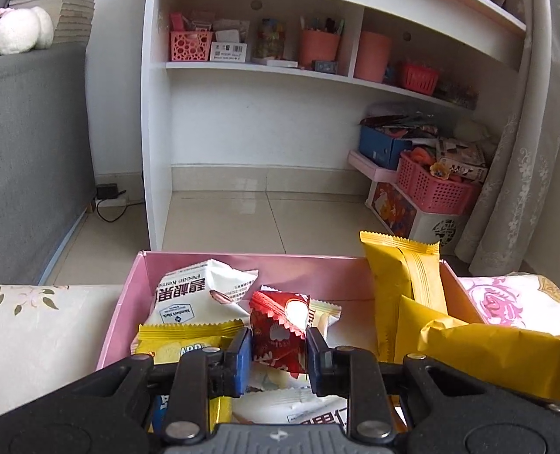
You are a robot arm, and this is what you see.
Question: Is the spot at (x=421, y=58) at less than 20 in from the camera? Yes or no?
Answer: no

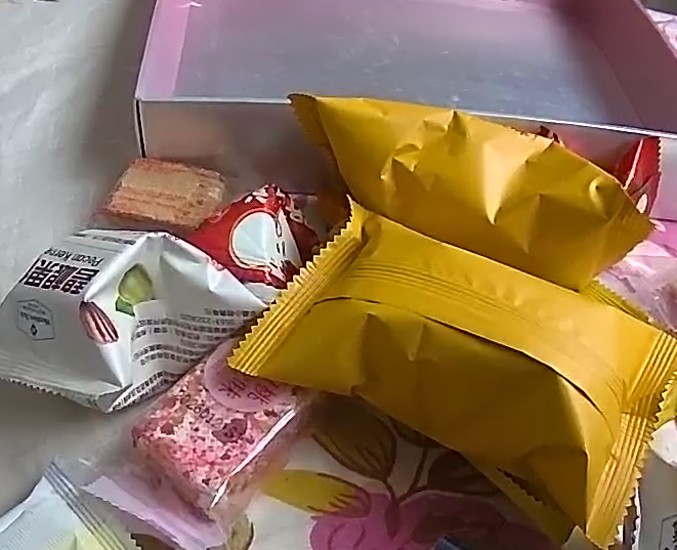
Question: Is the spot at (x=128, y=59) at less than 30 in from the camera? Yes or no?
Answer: yes

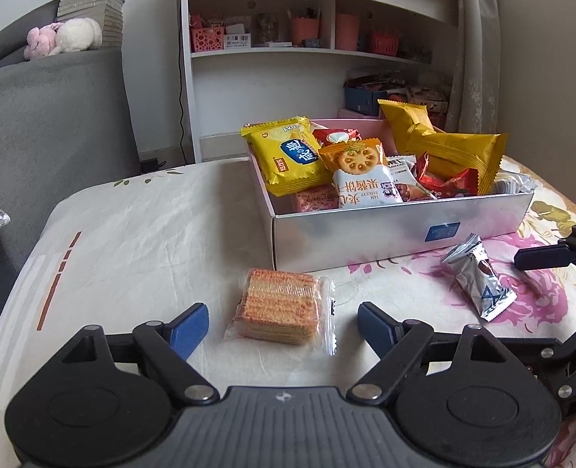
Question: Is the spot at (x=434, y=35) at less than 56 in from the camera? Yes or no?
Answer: yes

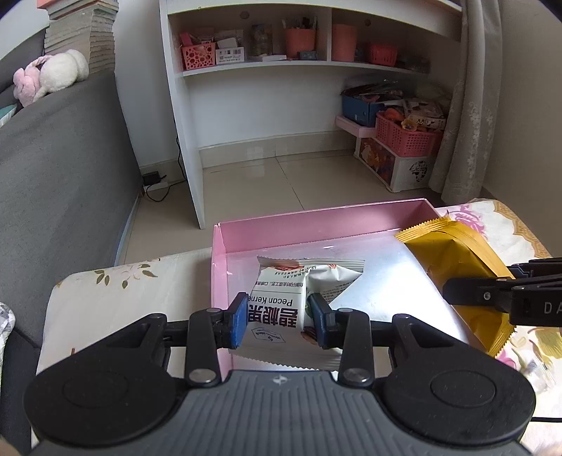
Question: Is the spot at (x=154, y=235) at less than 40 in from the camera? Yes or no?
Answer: yes

